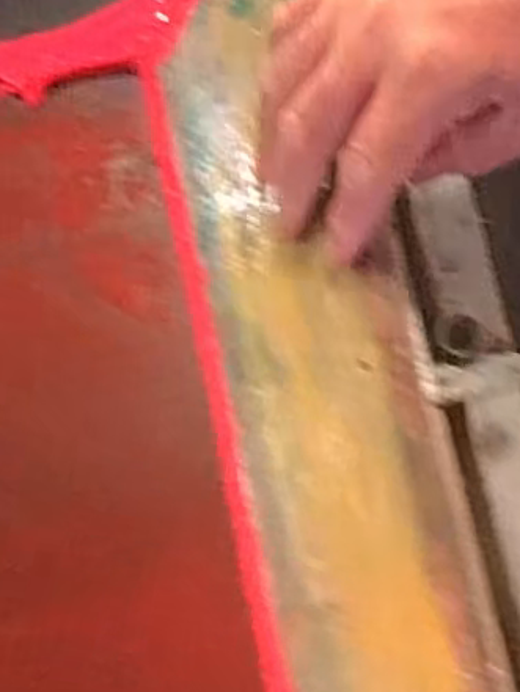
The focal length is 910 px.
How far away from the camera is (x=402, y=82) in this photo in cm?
30.9

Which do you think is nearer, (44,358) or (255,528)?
(255,528)

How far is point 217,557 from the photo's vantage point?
441 millimetres

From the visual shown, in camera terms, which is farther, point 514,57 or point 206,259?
point 206,259

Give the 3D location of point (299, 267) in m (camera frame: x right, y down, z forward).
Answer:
(0.017, -0.033, 0.391)

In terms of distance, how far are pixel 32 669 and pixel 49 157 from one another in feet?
0.84

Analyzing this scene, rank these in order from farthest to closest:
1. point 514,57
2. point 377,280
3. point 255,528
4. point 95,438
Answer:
point 95,438 → point 255,528 → point 377,280 → point 514,57

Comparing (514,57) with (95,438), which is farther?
(95,438)

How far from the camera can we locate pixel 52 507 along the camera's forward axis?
44.9 centimetres

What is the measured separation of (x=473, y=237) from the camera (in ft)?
1.56

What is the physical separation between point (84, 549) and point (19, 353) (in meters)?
0.10

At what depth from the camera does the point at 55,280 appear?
1.542 ft

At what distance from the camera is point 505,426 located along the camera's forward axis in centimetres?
44.3

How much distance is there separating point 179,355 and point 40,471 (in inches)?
3.52

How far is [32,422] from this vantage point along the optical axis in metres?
0.46

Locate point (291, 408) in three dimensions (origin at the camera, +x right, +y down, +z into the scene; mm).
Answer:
(14, 28, 396)

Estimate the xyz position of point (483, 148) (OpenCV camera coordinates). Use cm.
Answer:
(8.6, -7.6, 34.6)

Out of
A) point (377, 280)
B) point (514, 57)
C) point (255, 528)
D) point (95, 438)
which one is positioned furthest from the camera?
point (95, 438)

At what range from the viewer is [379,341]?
0.36m

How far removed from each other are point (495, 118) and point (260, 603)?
0.23 metres

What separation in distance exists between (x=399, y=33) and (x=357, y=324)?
11.6 cm

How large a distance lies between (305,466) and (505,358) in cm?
10.2

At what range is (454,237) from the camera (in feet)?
1.56
